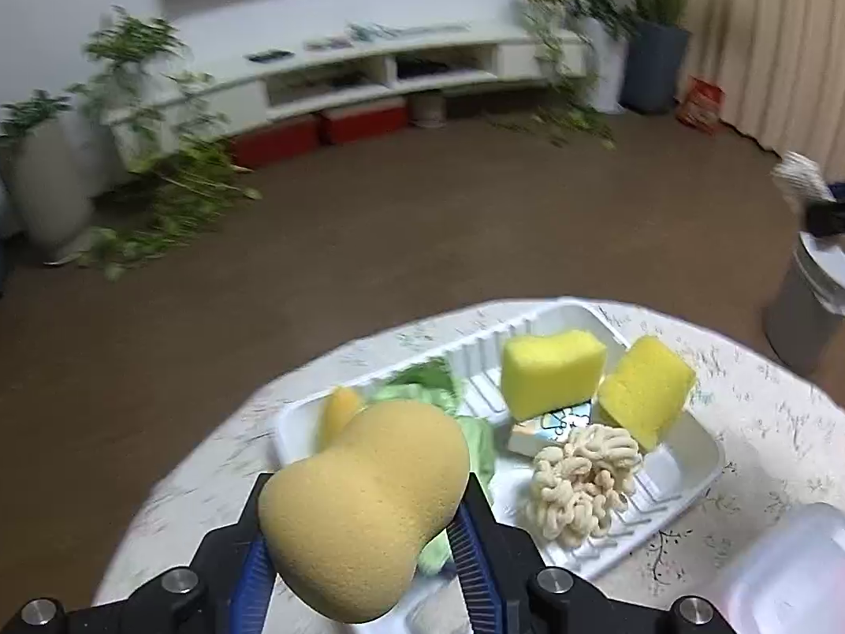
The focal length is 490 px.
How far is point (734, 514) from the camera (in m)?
0.265
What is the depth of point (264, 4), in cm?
143.4
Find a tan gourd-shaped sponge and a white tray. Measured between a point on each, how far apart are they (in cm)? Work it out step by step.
Tan gourd-shaped sponge: at (365, 512), depth ≈ 9.2 cm
White tray: at (696, 472), depth ≈ 28.1 cm
Difference across the image ≈ 23.9 cm
Depth difference = 28.1 - 9.2 = 18.9 cm
Total distance = √(difference across the image² + depth difference²) = √(23.9² + 18.9²) = 30.5 cm
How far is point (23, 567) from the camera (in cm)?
74.6
